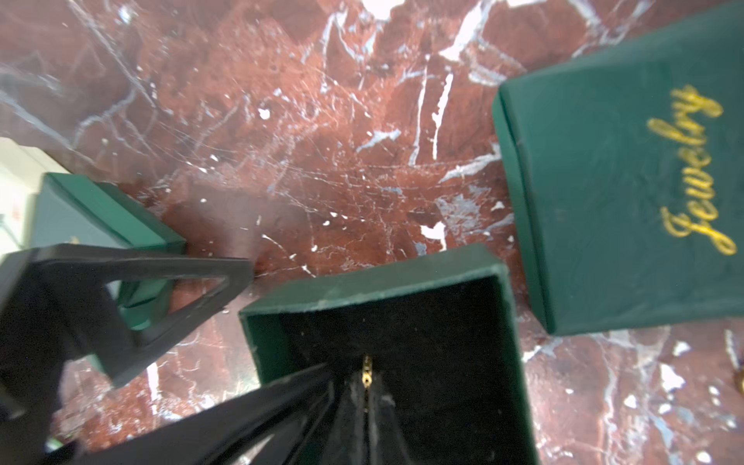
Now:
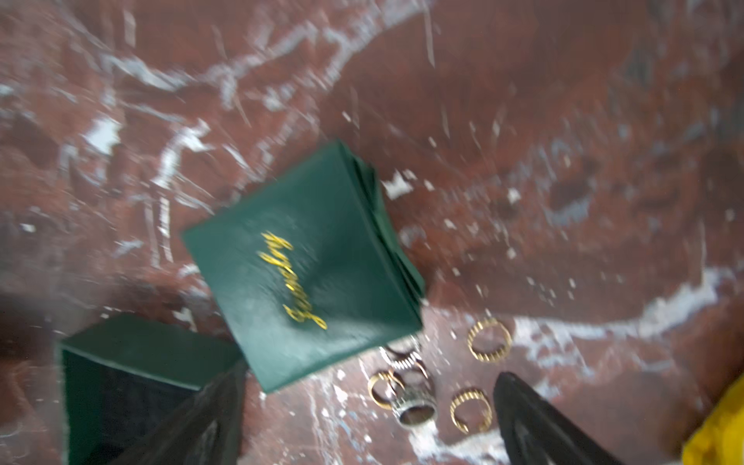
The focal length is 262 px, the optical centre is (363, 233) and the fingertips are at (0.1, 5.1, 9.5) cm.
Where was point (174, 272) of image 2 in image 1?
[435, 173]
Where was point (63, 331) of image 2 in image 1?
[272, 237]
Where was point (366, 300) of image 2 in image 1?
out of view
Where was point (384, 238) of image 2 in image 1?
out of view
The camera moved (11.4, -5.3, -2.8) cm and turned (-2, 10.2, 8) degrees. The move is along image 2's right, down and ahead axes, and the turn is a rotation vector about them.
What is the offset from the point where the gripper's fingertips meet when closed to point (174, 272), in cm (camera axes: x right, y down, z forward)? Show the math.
Same point in image 1: (435, 173)
Lens distortion: small
With the camera's turn undone = (435, 173) rotated by (2, -10.2, -8) degrees = (378, 159)
Disparity in x = 378 - 174 = 204 px
Pixels from centre = 378 - 363 = 15 px
Depth = (focal length * move right - pixels from centre * move ahead) / disparity = (262 * 11.4 - 15 * (-2.8)) / 204 = (2986.8 - (-42)) / 204 = 3028.8 / 204 = 14.8 cm
Right of the camera = (x - centre x) * depth / focal length = (174 - 363) * 14.8 / 262 = -10.7 cm
Down from the camera = (y - centre y) * depth / focal length = (272 - 233) * 14.8 / 262 = 2.2 cm
Offset = (right, down, depth) - fingertips = (-10.7, 2.2, 14.8) - (0.1, 5.1, 9.5) = (-10.8, -2.9, 5.3) cm
Would closing now pinch that exact spot? no
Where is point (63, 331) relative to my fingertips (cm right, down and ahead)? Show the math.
Same point in image 1: (272, 237)
Lens distortion: small
With the camera's turn undone = (272, 237) rotated by (2, -10.2, -8) degrees = (217, 245)
Disparity in x = 217 - 63 = 154 px
Pixels from centre = 217 - 363 = -146 px
Depth = (focal length * move right - pixels from centre * move ahead) / disparity = (262 * 11.4 - (-146) * (-2.8)) / 154 = (2986.8 - 408.8) / 154 = 2578 / 154 = 16.7 cm
Right of the camera ~ -19.2 cm
Down from the camera ~ 5.9 cm
Offset = (right, down, depth) - fingertips = (-19.2, 5.9, 16.7) - (0.1, 5.1, 9.5) = (-19.3, 0.8, 7.2) cm
Would closing now pinch that exact spot? no
